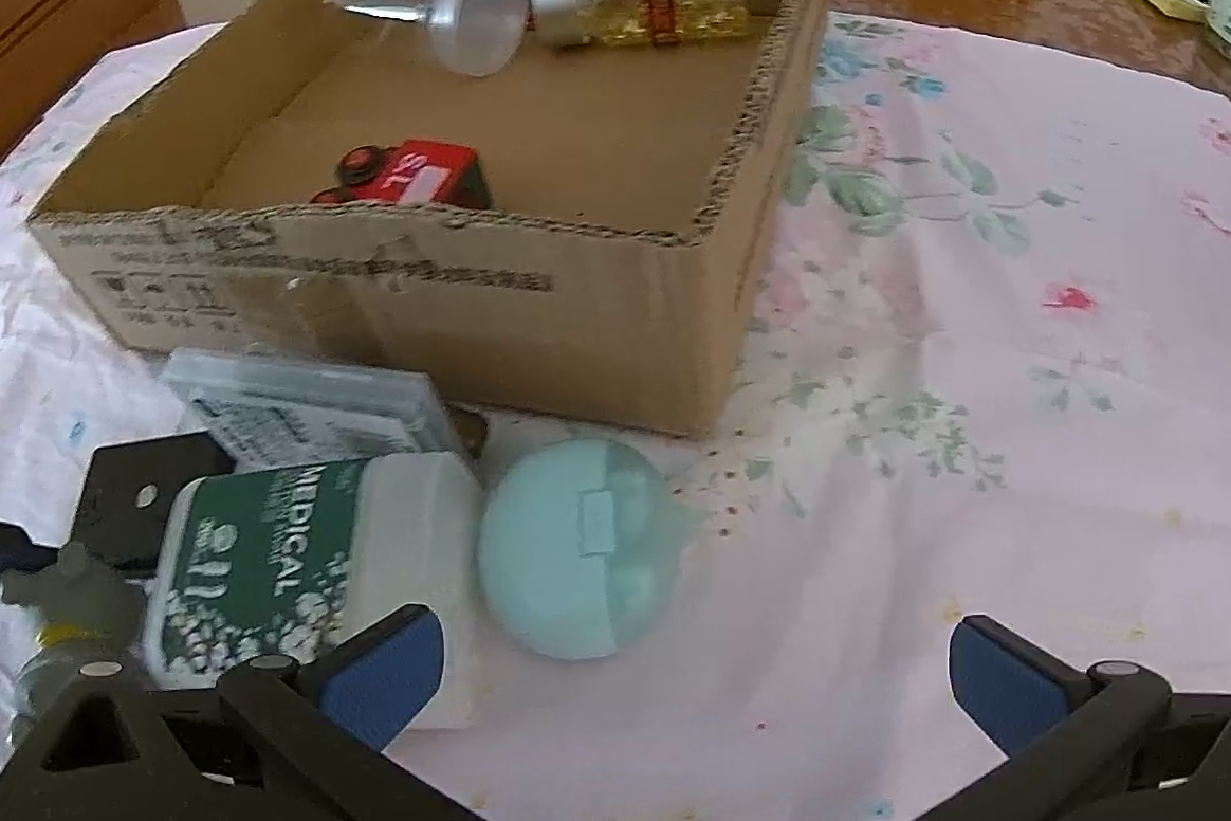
In image terms, the vertical direction the cardboard box seen at (407, 300) must move to reach the pale blue lid is down.
Shifting the pale blue lid seen at (582, 555) onto where the red toy car seen at (419, 175) is means going, along the camera's axes, 6.4 cm left, 11.4 cm up and 5.1 cm forward.
Horizontal centring requires the cardboard box seen at (407, 300) to move toward the right.
